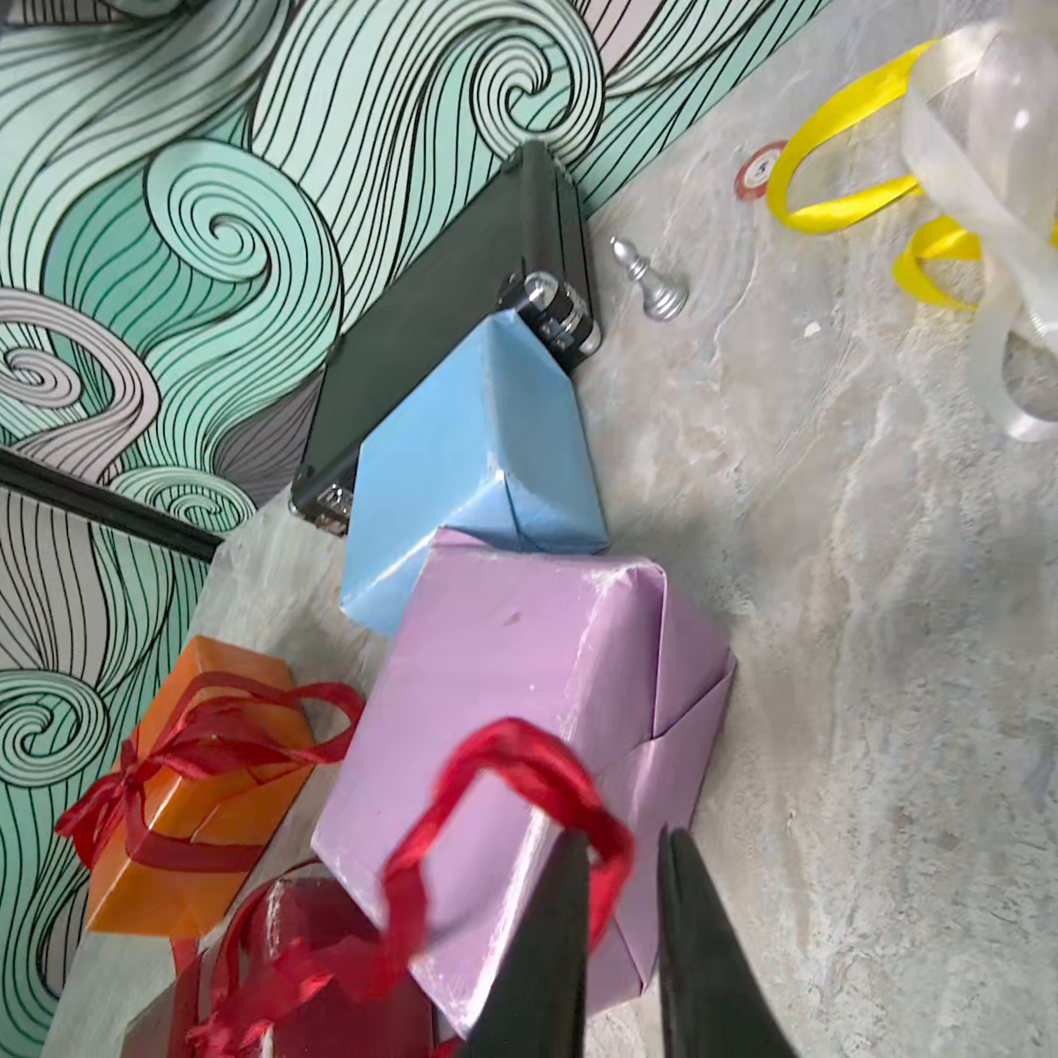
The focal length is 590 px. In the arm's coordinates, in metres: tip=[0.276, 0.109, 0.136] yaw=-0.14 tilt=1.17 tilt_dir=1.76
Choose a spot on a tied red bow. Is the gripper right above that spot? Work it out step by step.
Tied red bow: at (204, 742)
Going straight down, the gripper lands at: (879, 909)
Error right in the image ≈ -0.365 m
Error up in the image ≈ 0.089 m
Image right, in the arm's axes = (cos(yaw), sin(yaw)) = (cos(-0.14), sin(-0.14)) = (0.990, -0.140)
Image up, in the arm's axes = (-sin(yaw), cos(yaw)) = (0.140, 0.990)
Move = error right × image right + error up × image up = -0.365 × (0.990, -0.140) + 0.089 × (0.140, 0.990) = (-0.349, 0.139) m
Target = tip + move = (0.276, 0.109) + (-0.349, 0.139) = (-0.073, 0.248) m
Length of the move = √((-0.349)² + 0.139²) = 0.376 m
Lined up (within 0.02 m)? 0.376 ≥ 0.02, so no
